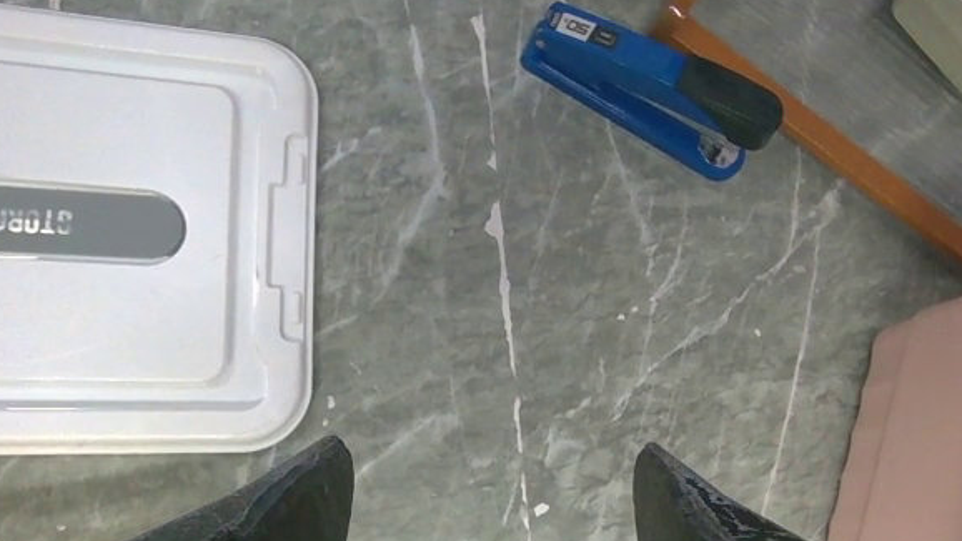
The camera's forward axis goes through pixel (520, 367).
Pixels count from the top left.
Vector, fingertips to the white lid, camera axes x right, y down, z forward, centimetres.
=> [-22.2, -8.1, 18.5]
